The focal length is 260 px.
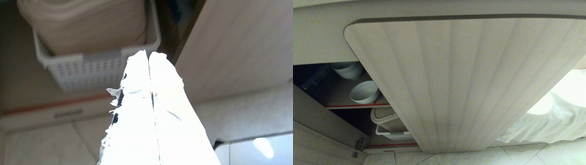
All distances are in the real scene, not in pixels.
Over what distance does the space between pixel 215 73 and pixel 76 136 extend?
415 millimetres

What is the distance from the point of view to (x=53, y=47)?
52.1 centimetres

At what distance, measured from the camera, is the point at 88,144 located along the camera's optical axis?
719 millimetres

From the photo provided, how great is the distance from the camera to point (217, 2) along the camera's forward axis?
344 mm

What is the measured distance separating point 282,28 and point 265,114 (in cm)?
44.2

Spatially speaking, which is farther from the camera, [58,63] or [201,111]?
[201,111]

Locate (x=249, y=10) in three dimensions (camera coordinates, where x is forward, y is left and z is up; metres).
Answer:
(0.382, -0.148, 0.105)

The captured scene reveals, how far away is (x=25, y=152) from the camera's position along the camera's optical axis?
683mm

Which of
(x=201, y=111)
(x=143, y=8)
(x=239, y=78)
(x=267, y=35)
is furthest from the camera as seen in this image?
(x=201, y=111)

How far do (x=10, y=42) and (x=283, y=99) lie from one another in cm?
88.2

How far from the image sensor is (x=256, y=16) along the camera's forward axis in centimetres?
40.4

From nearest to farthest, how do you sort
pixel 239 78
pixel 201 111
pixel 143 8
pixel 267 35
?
pixel 267 35
pixel 143 8
pixel 239 78
pixel 201 111

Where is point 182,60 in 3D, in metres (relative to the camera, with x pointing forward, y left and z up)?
(0.489, -0.065, 0.041)

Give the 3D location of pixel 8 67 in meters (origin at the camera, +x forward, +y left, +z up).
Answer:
(0.699, 0.394, 0.042)

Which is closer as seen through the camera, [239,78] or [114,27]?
[114,27]

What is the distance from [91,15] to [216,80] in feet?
1.150

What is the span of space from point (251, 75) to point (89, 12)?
1.452ft

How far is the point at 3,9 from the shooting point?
2.583 ft

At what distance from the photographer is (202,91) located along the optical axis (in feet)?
2.275

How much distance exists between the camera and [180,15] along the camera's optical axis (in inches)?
23.66

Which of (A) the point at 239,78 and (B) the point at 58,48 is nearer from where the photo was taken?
(B) the point at 58,48

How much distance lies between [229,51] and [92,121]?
1.433ft

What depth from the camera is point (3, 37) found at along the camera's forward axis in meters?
0.743
